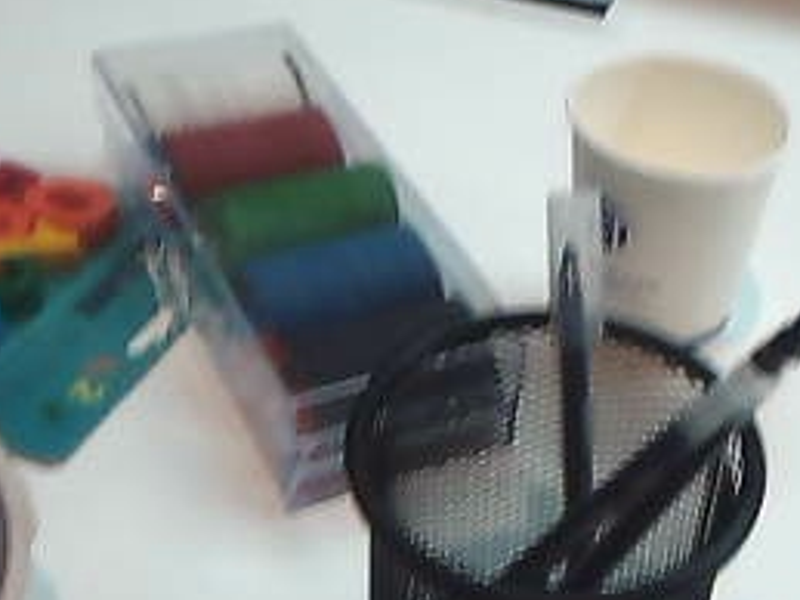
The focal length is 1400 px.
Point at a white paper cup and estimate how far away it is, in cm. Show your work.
Position in the image: (677, 140)
Edges: (571, 161), (756, 221)
Size in pixels = √((756 − 571)² + (221 − 161)²) = 194 px
True size ≈ 6.0 cm
Depth = focal length × true size ÷ size in pixels = 1400 × 6.0 ÷ 194 = 43.3 cm
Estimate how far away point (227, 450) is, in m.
0.425
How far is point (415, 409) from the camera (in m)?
0.324
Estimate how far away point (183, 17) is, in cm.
63.2
